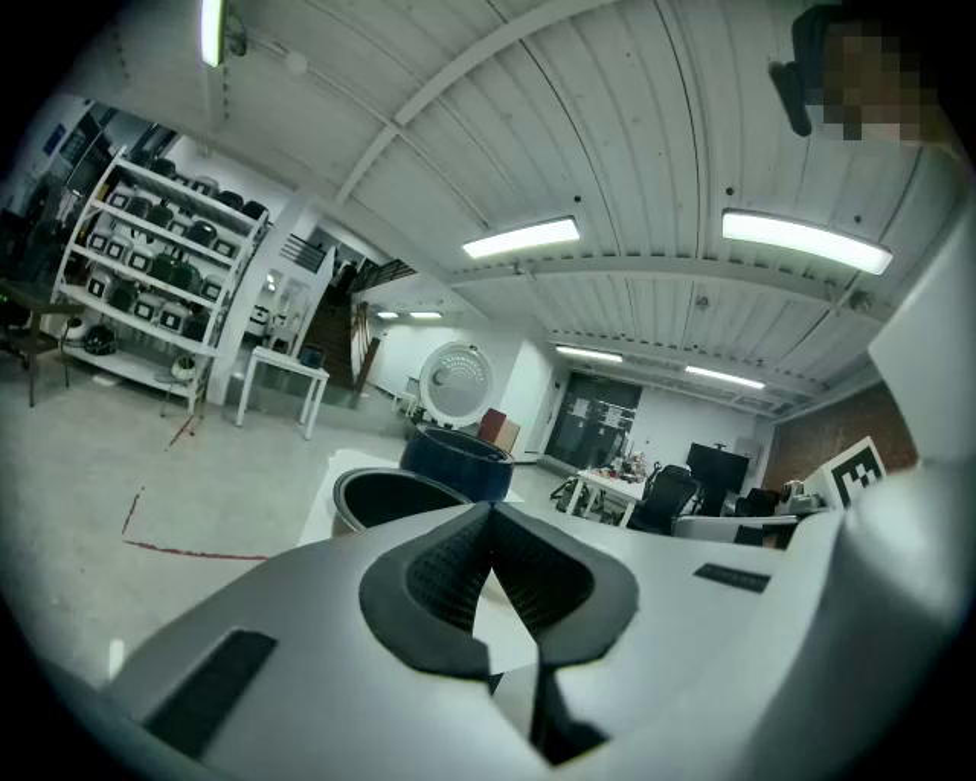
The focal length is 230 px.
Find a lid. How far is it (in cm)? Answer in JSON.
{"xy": [455, 376], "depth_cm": 72.2}
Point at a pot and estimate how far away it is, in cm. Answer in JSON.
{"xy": [449, 456], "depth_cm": 46.2}
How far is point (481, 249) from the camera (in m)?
2.09
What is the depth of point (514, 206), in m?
1.88
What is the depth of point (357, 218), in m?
2.34
